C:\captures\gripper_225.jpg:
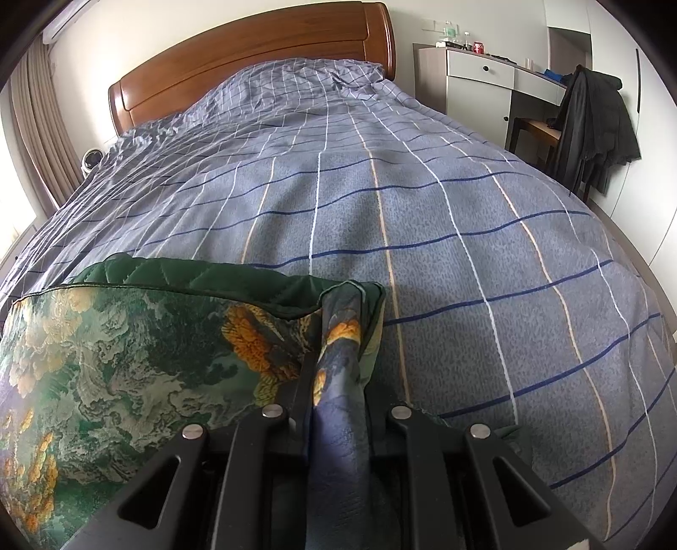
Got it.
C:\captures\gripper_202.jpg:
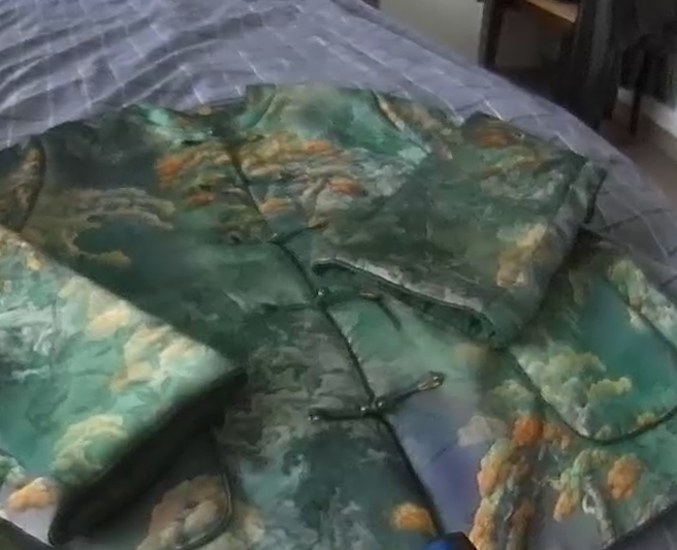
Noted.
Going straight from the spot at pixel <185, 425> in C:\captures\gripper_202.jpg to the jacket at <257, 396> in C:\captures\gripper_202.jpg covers 5.1 centimeters.
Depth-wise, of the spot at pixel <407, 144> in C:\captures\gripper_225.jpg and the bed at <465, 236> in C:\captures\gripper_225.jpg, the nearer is the bed at <465, 236> in C:\captures\gripper_225.jpg.
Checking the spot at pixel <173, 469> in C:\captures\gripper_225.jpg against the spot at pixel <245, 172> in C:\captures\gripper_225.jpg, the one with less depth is the spot at pixel <173, 469> in C:\captures\gripper_225.jpg.
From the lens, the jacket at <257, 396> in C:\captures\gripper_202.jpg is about 34.8 centimeters away.
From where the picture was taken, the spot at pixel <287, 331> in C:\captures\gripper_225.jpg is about 11.5 centimeters away.
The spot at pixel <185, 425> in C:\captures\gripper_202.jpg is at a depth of 31.0 centimeters.
